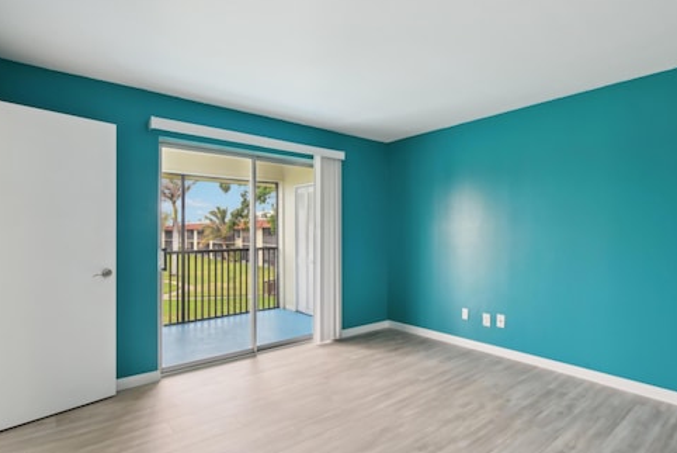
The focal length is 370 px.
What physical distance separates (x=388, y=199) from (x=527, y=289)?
7.09ft

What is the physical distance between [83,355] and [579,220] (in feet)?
13.9

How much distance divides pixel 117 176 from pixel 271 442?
95.2 inches

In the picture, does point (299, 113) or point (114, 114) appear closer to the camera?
point (114, 114)

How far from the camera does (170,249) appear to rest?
5.08 meters

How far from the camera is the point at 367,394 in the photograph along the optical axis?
2.91m

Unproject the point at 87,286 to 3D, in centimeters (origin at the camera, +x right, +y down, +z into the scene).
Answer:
(-188, 45, 277)

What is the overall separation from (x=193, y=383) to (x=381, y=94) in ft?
9.92

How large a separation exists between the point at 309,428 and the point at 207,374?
137cm

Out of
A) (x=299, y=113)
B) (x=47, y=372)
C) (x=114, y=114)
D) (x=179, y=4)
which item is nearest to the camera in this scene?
(x=179, y=4)

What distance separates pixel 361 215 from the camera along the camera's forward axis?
488 cm

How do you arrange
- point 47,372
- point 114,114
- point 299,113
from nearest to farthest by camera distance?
1. point 47,372
2. point 114,114
3. point 299,113

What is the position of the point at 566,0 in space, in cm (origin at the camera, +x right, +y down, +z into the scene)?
(122, -120, 205)

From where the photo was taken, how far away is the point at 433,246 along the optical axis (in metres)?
4.56

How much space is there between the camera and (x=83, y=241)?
9.06 feet

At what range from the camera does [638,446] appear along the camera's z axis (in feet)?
7.21

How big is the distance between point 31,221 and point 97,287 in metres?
0.63

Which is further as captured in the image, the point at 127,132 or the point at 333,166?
the point at 333,166

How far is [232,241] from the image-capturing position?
5581 millimetres

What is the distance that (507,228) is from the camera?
387 centimetres

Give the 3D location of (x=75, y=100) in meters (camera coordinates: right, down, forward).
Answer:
(-2.06, -0.98, 2.97)

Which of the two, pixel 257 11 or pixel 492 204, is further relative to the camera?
pixel 492 204

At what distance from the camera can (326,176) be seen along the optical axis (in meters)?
4.49
